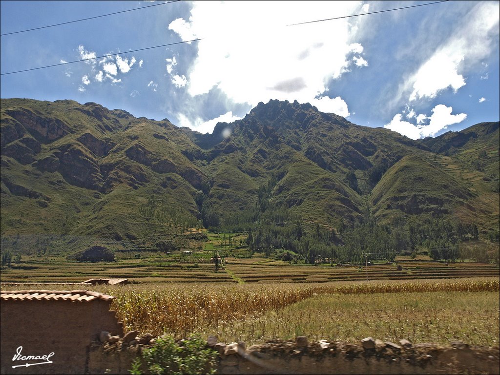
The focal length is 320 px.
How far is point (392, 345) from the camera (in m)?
7.355
